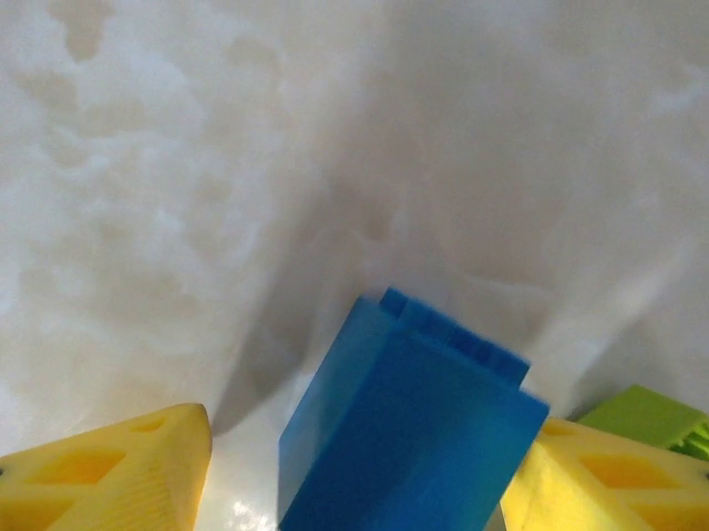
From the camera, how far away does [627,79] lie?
4.06 inches

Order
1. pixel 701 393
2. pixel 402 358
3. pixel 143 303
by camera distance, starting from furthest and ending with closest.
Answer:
pixel 701 393
pixel 143 303
pixel 402 358

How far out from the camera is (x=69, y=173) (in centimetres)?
8.8

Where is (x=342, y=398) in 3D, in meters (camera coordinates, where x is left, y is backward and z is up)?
(0.001, -0.074, -0.022)

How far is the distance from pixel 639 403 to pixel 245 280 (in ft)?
0.31

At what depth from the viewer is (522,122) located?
100 millimetres

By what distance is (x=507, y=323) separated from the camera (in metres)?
0.10

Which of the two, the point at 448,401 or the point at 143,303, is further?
the point at 143,303

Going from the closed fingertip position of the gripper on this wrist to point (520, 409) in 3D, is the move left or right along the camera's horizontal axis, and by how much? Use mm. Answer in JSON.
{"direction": "right", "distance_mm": 27}

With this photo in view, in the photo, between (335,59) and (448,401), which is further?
(335,59)

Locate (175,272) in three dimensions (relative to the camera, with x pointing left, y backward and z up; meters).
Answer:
(0.037, -0.093, -0.001)

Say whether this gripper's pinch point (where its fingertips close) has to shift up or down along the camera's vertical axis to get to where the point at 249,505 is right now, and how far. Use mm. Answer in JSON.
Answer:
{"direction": "down", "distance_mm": 20}

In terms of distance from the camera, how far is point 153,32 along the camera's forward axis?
0.09 metres

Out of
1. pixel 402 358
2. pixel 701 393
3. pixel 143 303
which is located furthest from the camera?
pixel 701 393

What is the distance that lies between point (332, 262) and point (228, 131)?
36 millimetres

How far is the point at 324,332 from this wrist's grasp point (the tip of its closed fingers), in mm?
21

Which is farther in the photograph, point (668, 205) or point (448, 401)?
point (668, 205)

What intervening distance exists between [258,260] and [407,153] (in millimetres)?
41

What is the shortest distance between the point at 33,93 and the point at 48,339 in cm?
5.0

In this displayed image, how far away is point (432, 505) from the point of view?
72 mm

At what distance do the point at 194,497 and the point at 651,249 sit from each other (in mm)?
120

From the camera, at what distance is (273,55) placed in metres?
0.09

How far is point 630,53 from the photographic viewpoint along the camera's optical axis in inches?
4.04

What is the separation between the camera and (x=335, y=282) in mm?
98

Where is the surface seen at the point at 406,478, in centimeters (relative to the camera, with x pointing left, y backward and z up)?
(-1.0, -7.1, -3.4)

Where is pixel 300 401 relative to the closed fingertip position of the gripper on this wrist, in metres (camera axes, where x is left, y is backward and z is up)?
(0.011, -0.004, 0.004)

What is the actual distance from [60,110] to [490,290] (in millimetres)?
100
